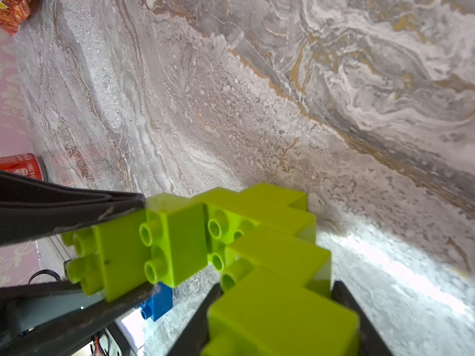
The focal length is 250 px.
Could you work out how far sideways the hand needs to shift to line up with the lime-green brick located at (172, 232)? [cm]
I'd say 4.5 cm to the left.
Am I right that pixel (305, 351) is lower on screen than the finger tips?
Yes.
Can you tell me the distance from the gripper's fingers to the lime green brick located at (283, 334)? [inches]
About 1.5 in from the lime green brick located at (283, 334).
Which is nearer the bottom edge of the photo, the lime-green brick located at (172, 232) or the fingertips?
The fingertips are closer to the bottom edge than the lime-green brick located at (172, 232).
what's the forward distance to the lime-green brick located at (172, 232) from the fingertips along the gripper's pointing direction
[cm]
1.9 cm along the approach axis.
